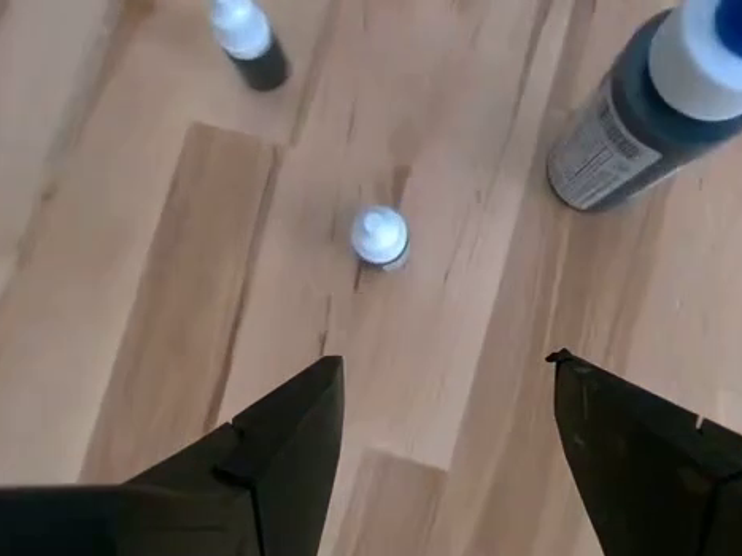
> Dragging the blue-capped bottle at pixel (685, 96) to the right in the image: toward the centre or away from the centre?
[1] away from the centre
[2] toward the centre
1
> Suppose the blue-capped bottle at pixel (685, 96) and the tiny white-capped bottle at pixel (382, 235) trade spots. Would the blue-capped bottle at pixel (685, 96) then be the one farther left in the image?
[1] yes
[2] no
1
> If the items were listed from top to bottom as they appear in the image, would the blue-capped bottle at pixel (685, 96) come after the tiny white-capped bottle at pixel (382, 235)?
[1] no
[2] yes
1
